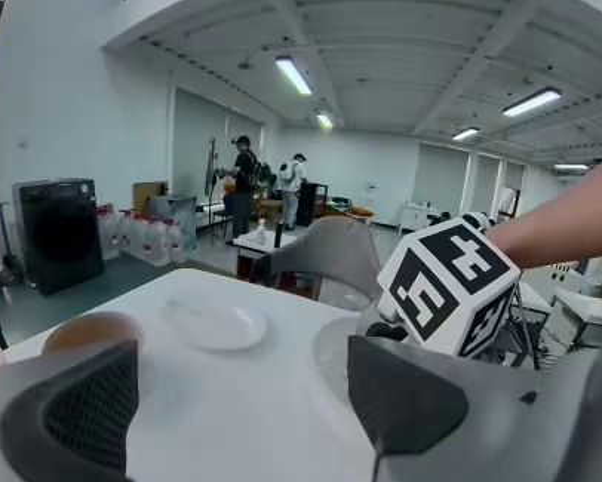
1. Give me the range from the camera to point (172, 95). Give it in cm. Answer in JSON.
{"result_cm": 268.6}
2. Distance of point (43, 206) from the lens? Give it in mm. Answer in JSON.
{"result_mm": 922}
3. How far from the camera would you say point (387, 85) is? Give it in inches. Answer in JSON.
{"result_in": 128.8}
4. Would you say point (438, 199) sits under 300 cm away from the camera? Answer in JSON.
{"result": false}
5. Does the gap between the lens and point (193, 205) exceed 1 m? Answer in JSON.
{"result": true}
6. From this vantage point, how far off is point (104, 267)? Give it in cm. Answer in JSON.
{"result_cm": 164.1}
